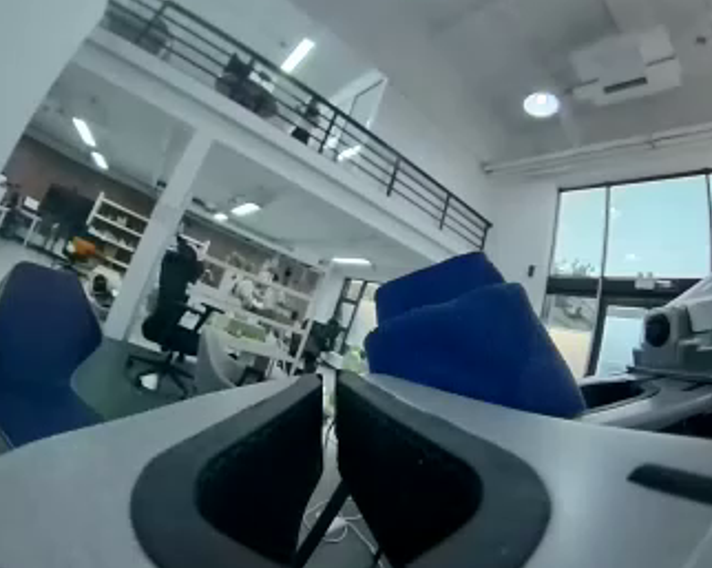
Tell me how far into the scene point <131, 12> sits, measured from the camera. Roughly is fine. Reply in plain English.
2.5 m from the camera.
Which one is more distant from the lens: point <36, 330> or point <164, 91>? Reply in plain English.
point <164, 91>
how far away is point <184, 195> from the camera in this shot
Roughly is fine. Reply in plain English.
Looks like 3.0 m.
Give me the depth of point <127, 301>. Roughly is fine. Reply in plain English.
Around 2.8 m.
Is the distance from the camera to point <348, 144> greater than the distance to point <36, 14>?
yes
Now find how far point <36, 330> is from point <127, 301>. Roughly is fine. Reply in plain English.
Roughly 2.3 m.
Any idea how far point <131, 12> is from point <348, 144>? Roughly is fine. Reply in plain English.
3.4 m or so.
